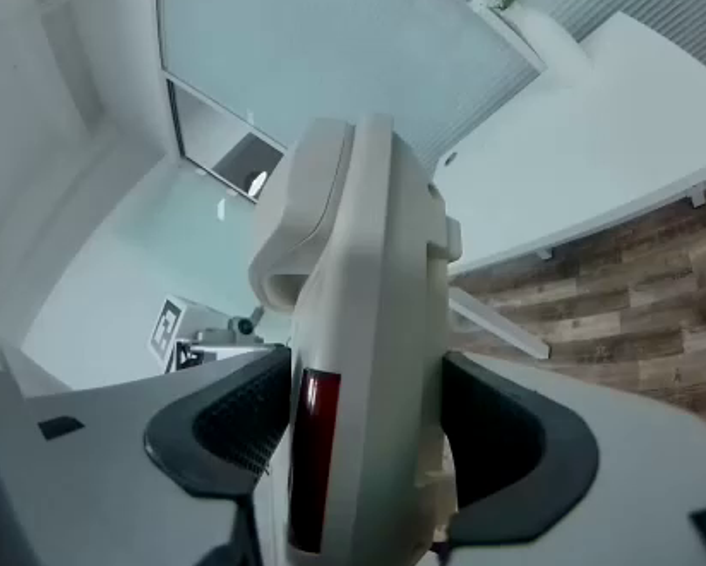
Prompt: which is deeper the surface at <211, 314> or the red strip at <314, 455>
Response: the surface at <211, 314>

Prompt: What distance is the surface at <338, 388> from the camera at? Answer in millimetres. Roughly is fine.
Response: 79 mm

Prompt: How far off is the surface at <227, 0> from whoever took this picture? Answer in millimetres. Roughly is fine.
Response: 578 mm

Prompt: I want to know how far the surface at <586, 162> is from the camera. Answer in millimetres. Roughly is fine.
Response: 272 mm

